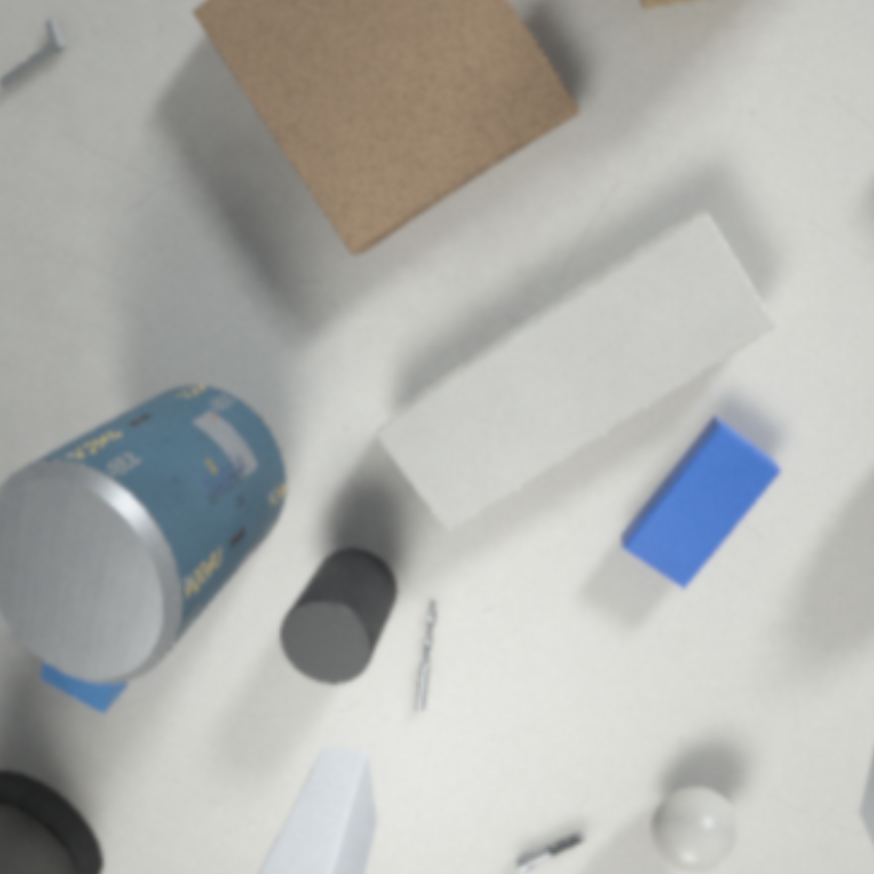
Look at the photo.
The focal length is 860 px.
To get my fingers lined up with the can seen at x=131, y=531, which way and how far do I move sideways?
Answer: From here, 12.7 cm left.
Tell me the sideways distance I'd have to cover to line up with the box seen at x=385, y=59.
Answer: Approximately 6.4 cm left.
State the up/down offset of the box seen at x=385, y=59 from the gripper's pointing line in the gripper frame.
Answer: Roughly 12.1 cm up.
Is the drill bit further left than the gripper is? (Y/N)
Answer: Y.
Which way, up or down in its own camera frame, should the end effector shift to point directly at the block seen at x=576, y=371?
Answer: Up in the wrist-cam view.
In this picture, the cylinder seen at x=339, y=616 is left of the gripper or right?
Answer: Easy: left.
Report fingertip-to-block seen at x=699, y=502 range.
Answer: About 21.9 cm.
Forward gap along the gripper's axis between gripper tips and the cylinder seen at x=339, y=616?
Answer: 18.2 cm.
